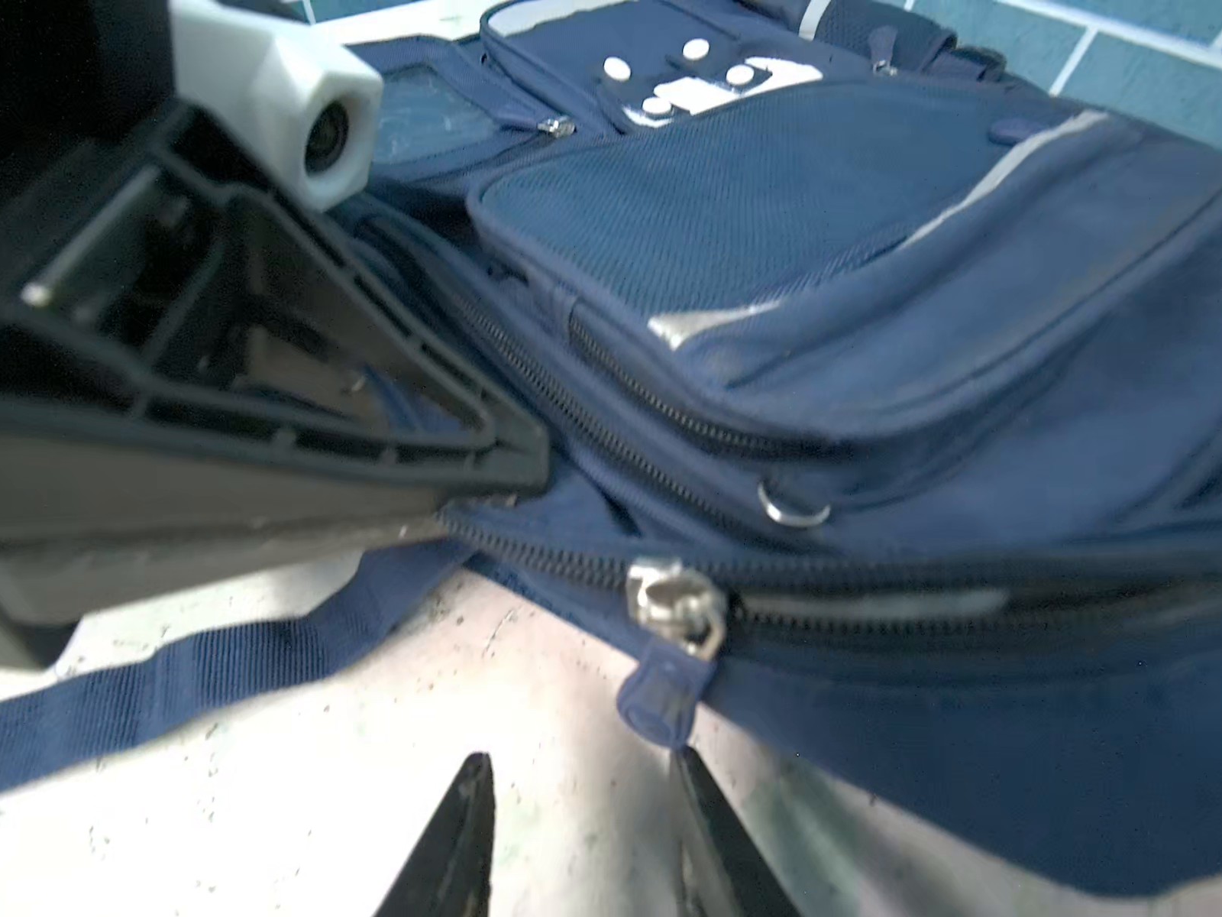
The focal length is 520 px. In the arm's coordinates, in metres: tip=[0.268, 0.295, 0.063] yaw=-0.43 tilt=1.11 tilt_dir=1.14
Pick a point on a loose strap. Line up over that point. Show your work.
Loose strap: pixel (160, 698)
Spot straight below the gripper: (566, 811)
Error right in the picture ≈ -0.115 m
Error up in the picture ≈ 0.026 m
Picture right, in the arm's axes = (cos(yaw), sin(yaw)) = (cos(-0.43), sin(-0.43)) = (0.909, -0.417)
Picture up, in the arm's axes = (-sin(yaw), cos(yaw)) = (0.417, 0.909)
Move = error right × picture right + error up × picture up = -0.115 × (0.909, -0.417) + 0.026 × (0.417, 0.909) = (-0.094, 0.072) m
New position = tip + move = (0.268, 0.295) + (-0.094, 0.072) = (0.174, 0.367) m
Distance to move = √((-0.094)² + 0.072²) = 0.118 m
Lined up already (within 0.02 m)? 0.118 ≥ 0.02, so no
